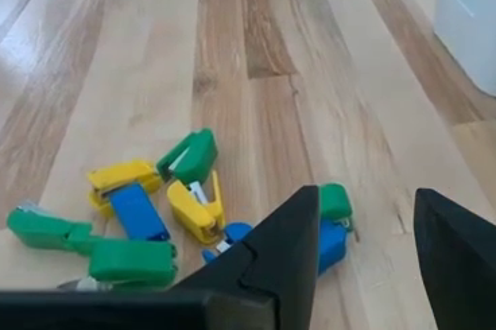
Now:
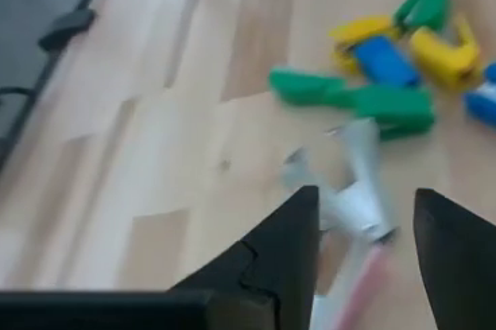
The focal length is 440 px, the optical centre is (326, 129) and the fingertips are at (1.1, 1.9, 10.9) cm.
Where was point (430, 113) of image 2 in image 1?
[171, 268]
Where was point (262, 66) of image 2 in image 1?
[10, 196]
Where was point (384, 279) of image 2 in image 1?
out of view
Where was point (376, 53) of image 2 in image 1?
[129, 202]
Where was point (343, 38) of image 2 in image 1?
[100, 182]
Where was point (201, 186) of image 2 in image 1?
out of view
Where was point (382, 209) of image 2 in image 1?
out of view
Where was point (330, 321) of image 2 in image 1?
out of view
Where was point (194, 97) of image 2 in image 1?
out of view
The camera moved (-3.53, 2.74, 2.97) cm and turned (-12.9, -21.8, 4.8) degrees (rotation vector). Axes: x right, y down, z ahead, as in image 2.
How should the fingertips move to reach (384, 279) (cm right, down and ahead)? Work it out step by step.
In image 1: out of view, so can't triangulate
Depth by eye ≈ 18.1 cm
Right of the camera = (x − centre x) × depth ÷ focal length = (384 − 326) × 18.1 ÷ 440 = 2.4 cm
Down from the camera = (y − centre y) × depth ÷ focal length = (279 − 129) × 18.1 ÷ 440 = 6.2 cm
Offset = (right, down, depth) − fingertips = (2.4, 6.2, 18.1) − (1.1, 1.9, 10.9) = (1.3, 4.3, 7.2) cm
Between the fingers? no
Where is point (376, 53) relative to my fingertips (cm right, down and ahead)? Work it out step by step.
In image 1: (129, 202)
Lens distortion: small
Without the rotation = (129, 202) rotated by (12.9, 21.8, -4.8) degrees = (312, 107)
Parallax in x = 312 − 376 = -64 px
Pixels from centre = 312 − 326 = -14 px
Depth = (focal length × move right − pixels from centre × move ahead) ÷ parallax = (440 × (-3.53) − (-14) × 2.97) ÷ (-64) = (-1553.2 − (-41.58)) ÷ (-64) = -1511.62 ÷ (-64) = 23.6 cm
Right of the camera = (x − centre x) × depth ÷ focal length = (376 − 326) × 23.6 ÷ 440 = 2.7 cm
Down from the camera = (y − centre y) × depth ÷ focal length = (53 − 129) × 23.6 ÷ 440 = -4.1 cm
Offset = (right, down, depth) − fingertips = (2.7, -4.1, 23.6) − (1.1, 1.9, 10.9) = (1.6, -6.0, 12.7) cm
Between the fingers? no
